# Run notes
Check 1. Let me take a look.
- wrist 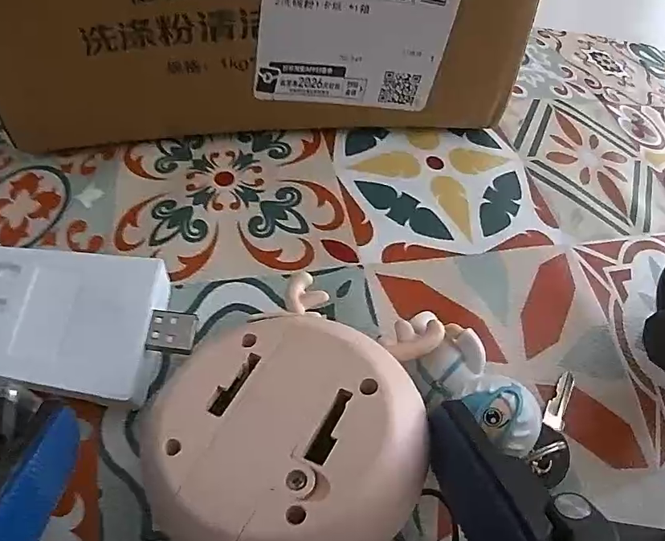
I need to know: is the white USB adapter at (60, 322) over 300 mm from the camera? No.
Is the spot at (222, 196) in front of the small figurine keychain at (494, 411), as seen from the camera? No.
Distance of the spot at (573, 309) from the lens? 176 mm.
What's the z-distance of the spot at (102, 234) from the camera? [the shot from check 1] 178 mm.
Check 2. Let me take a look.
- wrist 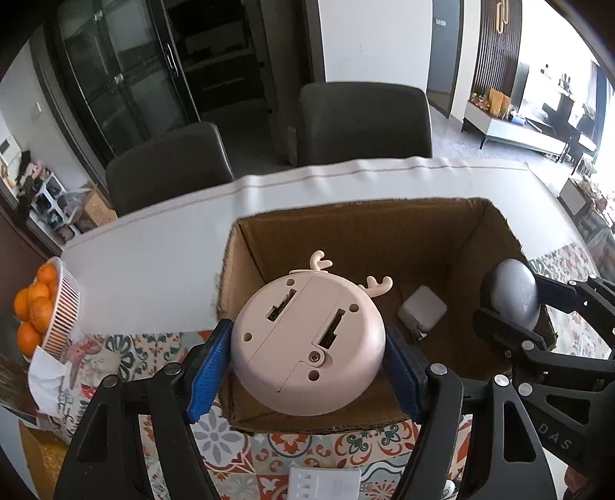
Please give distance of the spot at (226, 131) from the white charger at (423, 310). 2522 mm.
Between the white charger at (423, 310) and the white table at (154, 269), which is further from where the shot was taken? The white table.
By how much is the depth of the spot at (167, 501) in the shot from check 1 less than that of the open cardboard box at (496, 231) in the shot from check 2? 64 mm.
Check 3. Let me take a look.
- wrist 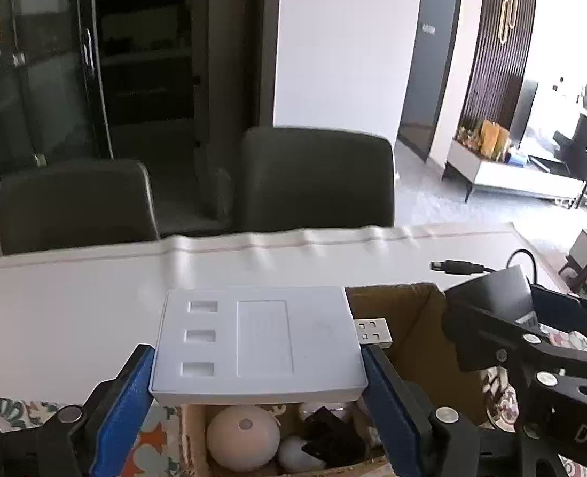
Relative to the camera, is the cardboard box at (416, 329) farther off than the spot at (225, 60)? No.
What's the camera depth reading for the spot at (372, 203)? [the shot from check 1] 197 mm.
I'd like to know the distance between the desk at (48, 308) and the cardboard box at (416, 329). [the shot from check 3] 510 mm.
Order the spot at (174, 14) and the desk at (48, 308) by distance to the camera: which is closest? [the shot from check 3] The desk at (48, 308).
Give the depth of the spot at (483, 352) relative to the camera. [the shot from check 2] 186 mm.
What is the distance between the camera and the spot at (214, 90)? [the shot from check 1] 184 mm.
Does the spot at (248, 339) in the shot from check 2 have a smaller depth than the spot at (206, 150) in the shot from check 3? Yes.
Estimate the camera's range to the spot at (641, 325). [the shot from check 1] 174 mm.
